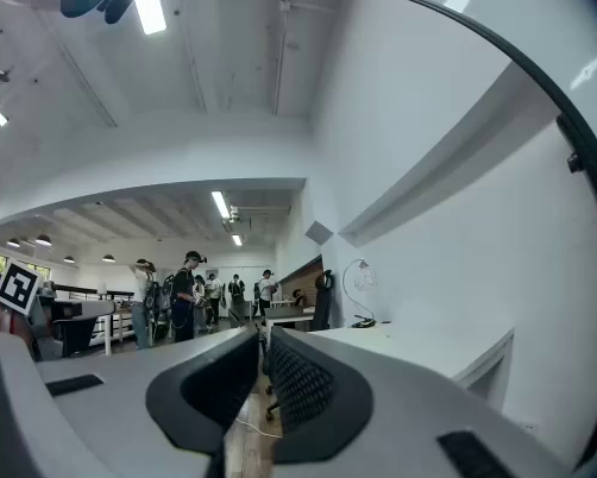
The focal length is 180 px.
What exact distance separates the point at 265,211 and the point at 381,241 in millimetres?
3067

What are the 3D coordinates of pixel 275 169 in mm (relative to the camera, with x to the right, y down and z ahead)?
(-231, -736, 1809)

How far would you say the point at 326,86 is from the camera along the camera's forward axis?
1453mm

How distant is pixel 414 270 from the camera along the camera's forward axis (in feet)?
3.124

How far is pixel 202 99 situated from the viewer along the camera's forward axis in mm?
1679

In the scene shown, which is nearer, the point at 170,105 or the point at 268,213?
the point at 170,105

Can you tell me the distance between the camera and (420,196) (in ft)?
2.896

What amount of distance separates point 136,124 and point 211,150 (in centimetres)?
146.4

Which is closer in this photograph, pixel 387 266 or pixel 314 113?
pixel 387 266

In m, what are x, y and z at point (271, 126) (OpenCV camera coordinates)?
(-0.290, -1.379, 1.971)

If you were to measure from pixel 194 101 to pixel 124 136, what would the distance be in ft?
3.736

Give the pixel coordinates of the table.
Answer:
[447, 348]

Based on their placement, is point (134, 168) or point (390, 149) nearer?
point (390, 149)

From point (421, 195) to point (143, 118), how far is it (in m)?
3.334

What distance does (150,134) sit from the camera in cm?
165.9

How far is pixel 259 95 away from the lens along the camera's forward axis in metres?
1.878

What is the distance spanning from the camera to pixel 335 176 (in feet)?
5.048

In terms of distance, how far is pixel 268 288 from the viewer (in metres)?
4.572
